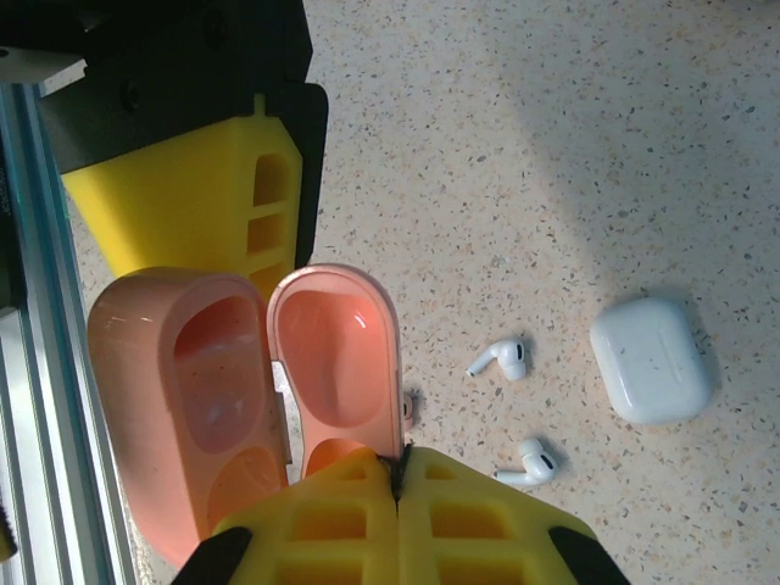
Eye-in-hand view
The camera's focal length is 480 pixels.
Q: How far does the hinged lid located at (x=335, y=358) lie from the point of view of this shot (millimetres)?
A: 84 millimetres.
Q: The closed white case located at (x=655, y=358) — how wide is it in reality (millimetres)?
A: 44 millimetres.
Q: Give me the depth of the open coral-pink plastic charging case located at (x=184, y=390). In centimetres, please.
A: 8.1 centimetres.
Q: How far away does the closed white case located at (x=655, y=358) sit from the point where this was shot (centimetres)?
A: 22.5 centimetres.
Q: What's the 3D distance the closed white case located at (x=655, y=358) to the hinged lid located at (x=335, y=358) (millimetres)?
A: 195 millimetres.
